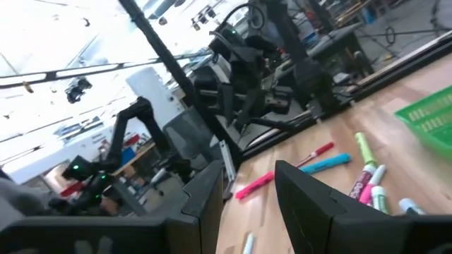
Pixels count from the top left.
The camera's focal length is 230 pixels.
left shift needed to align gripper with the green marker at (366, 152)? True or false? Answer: false
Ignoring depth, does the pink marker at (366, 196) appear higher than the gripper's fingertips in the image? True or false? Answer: false
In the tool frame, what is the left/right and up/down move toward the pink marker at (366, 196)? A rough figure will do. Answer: 19 cm right, 15 cm down
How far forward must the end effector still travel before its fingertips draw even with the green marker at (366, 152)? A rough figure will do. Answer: 28 cm
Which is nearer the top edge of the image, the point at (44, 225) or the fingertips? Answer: the fingertips
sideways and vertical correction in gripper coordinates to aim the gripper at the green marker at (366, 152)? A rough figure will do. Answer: 24 cm right, 13 cm down
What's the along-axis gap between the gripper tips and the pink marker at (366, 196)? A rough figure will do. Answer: 18 cm
